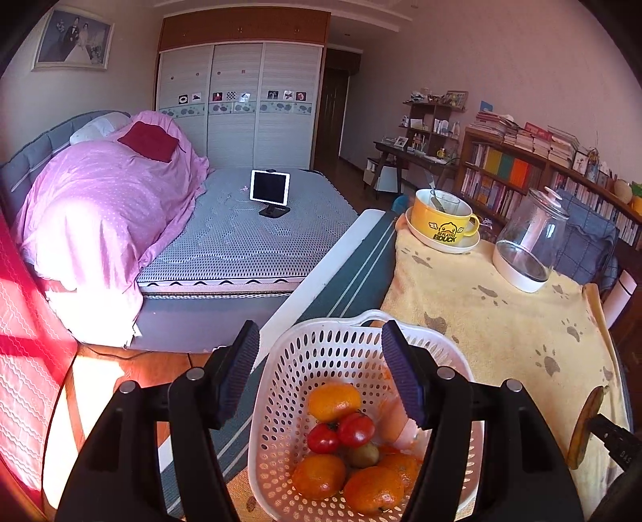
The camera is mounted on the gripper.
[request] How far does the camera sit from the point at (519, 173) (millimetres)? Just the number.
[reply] 1183
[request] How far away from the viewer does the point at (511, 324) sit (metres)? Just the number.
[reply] 0.297
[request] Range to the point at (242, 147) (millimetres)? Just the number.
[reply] 3075
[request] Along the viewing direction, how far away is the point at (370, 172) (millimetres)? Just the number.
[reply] 3112
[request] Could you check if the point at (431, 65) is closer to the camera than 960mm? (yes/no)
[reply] No
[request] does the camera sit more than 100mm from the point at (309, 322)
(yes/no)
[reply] Yes
